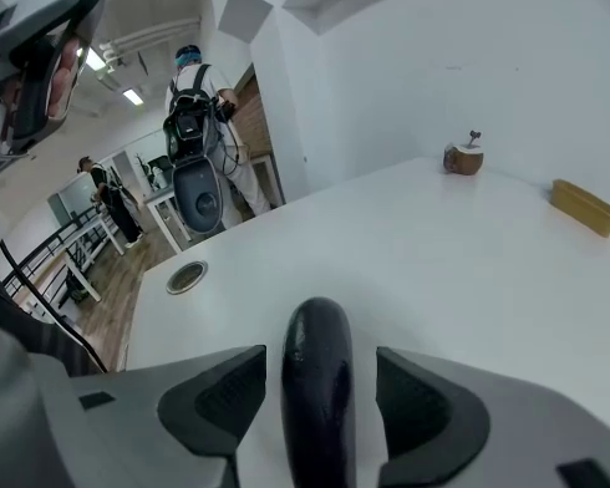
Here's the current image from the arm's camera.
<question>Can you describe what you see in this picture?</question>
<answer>My two gripper fingers are on either side of a dark, glossy, eggplant-like object over a white table, with a small brown-and-white item and a yellowish-brown object near the wall and people wearing backpack gear in the room beyond.</answer>
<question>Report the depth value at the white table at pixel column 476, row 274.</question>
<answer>15.6 cm.</answer>
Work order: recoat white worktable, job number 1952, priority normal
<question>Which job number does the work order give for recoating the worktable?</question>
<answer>The work order gives job number 1952.</answer>
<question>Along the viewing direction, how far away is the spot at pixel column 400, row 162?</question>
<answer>67.2 cm.</answer>
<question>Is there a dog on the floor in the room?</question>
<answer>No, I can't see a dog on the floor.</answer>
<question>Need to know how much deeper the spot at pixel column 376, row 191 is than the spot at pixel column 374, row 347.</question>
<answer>24.1 cm.</answer>
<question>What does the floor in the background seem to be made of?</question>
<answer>It seems to be made of wood or wood-look planks.</answer>
